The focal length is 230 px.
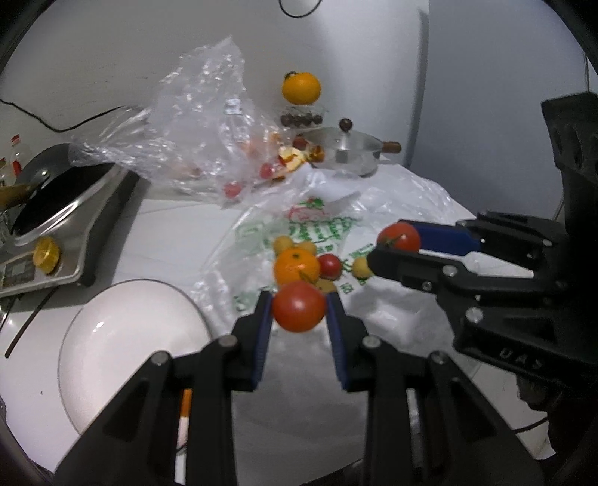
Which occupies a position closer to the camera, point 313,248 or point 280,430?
point 280,430

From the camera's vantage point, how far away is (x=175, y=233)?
29.7 cm

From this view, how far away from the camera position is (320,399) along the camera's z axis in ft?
0.47

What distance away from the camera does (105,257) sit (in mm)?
252

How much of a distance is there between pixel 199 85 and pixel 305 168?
21.3 centimetres

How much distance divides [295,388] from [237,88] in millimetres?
420

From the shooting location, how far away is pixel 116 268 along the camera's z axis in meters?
0.24

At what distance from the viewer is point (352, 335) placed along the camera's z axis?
0.275 feet

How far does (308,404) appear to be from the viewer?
141 mm

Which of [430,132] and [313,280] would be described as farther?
[430,132]

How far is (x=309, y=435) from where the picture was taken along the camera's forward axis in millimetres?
121

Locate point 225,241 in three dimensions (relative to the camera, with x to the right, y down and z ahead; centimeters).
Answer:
(-7.4, 0.0, 22.8)

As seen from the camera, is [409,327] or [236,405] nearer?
[236,405]

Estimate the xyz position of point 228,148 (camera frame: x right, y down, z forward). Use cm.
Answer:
(-10.6, -14.2, 32.0)

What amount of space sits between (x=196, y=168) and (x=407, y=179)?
329 millimetres

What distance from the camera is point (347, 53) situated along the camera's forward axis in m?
0.53

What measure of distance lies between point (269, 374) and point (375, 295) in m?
0.13
